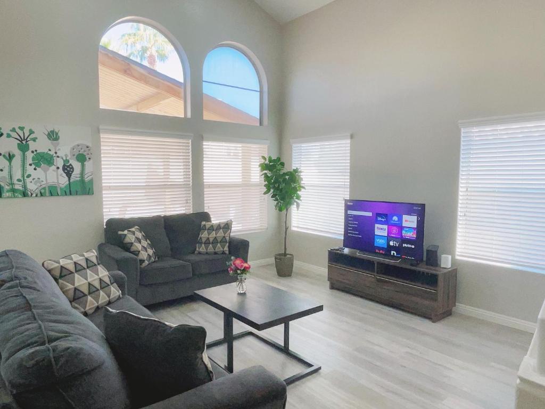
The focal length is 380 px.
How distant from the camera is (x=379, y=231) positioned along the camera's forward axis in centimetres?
438

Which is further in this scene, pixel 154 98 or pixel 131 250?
pixel 154 98

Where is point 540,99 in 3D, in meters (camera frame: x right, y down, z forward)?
(2.39, -0.93, 3.38)

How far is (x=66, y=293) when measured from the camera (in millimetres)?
2646

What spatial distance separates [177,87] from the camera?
202 inches

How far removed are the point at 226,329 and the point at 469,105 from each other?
321 cm

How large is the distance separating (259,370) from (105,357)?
63cm

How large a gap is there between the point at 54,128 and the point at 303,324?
3.37 m

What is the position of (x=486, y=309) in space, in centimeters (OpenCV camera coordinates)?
(216, 106, 382)

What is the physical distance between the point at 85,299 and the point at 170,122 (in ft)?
9.32

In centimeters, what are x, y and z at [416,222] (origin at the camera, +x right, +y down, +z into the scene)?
(154, 19, 402)

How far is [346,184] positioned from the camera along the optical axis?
5164 millimetres

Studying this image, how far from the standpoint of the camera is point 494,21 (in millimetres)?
3621

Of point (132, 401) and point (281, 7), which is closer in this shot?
point (132, 401)

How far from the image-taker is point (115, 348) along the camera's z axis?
5.06ft

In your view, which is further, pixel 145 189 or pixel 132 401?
pixel 145 189

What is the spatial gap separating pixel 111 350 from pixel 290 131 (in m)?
4.85

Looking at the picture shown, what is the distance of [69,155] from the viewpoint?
422 cm

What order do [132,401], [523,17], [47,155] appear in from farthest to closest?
[47,155]
[523,17]
[132,401]

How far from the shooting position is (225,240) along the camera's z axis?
470 centimetres

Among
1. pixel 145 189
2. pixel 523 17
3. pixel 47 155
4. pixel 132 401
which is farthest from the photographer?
pixel 145 189

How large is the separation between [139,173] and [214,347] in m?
2.53

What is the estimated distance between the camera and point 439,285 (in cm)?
373
